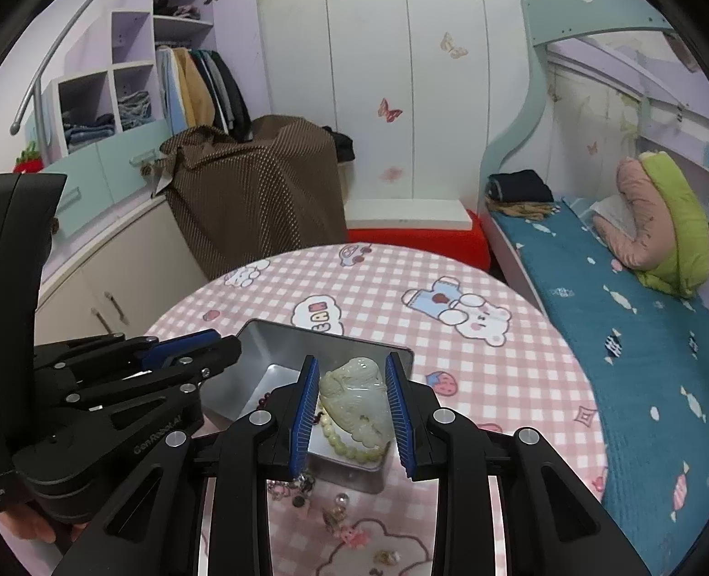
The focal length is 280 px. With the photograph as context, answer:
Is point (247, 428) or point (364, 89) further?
point (364, 89)

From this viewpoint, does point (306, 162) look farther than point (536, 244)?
No

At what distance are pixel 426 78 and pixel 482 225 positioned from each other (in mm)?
839

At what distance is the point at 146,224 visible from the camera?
29.17 inches

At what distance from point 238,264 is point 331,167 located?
1.736 ft

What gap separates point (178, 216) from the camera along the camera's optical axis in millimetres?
877

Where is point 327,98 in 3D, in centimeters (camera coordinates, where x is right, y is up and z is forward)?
(-13.4, 98.8, 122.5)

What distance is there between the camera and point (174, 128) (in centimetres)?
83.1

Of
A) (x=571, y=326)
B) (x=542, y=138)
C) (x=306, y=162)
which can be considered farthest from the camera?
(x=542, y=138)

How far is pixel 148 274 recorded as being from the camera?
2.488 feet

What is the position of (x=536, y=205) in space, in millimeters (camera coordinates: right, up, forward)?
(887, 407, 1126)

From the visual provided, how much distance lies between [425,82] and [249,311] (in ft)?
4.584

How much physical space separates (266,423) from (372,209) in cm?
142.5

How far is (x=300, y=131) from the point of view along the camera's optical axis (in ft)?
3.026

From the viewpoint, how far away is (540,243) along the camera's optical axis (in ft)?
3.181

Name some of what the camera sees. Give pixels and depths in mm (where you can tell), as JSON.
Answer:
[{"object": "yellow beads", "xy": [349, 450]}, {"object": "carved pale green jade pendant", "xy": [354, 395], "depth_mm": 116}]

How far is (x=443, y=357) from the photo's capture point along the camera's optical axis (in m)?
0.268

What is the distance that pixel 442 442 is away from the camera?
66 millimetres
